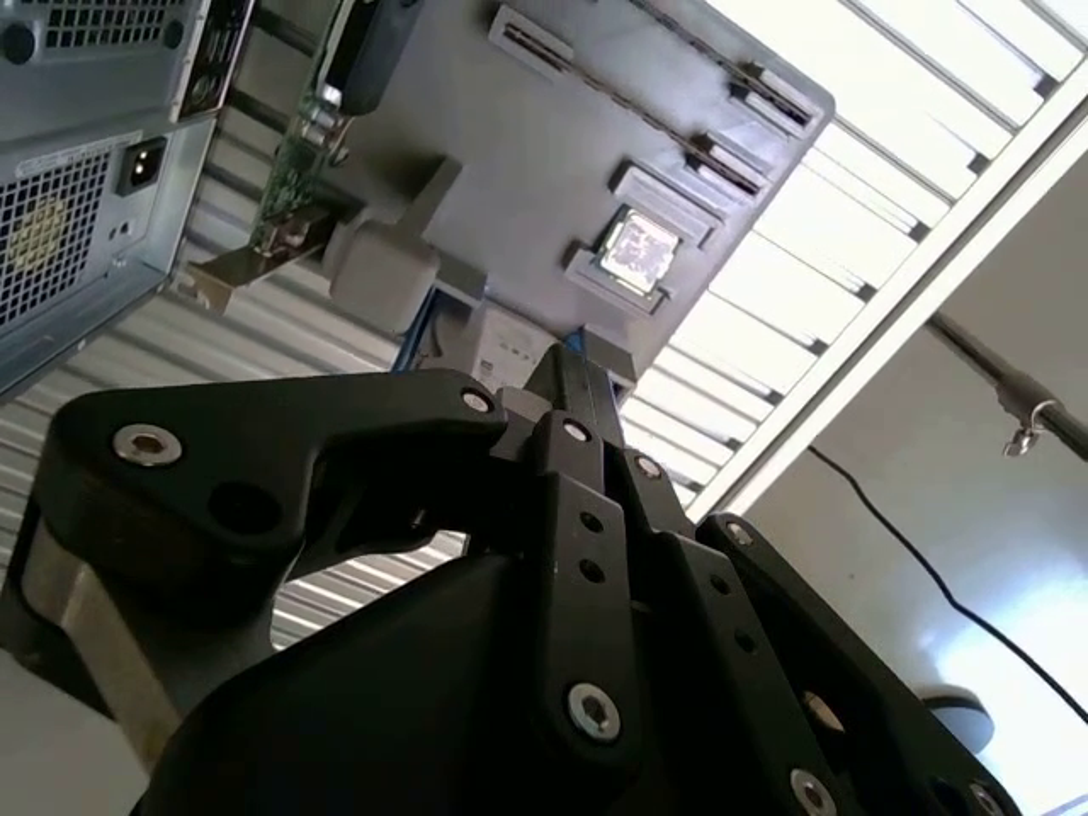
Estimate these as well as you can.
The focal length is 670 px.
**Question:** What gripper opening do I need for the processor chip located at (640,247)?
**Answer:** 0.036 meters.

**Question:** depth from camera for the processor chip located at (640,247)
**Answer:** 0.345 meters.

